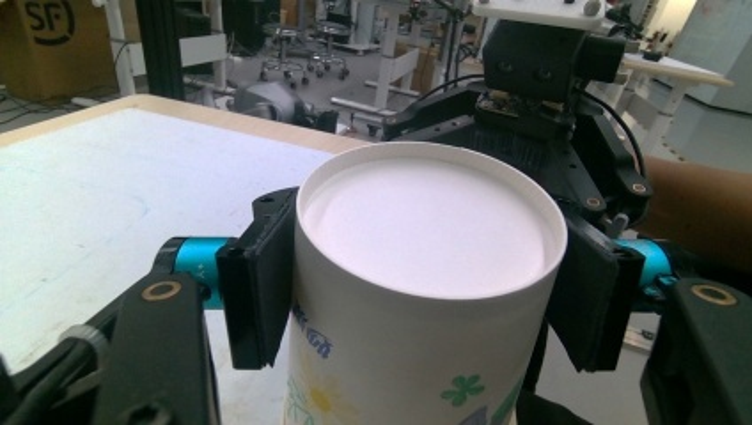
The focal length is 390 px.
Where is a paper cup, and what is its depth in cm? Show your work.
Location: (431, 231)
Edges: (296, 280), (549, 295)
Span in the image = √((549 − 296)² + (295 − 280)²) = 253 px
Physical span ≈ 5.2 cm
Distance = focal length × physical span ÷ span in the image = 390 × 5.2 ÷ 253 = 8.0 cm
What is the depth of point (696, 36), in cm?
428.3
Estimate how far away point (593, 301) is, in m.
0.08
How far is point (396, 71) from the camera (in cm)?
269.5
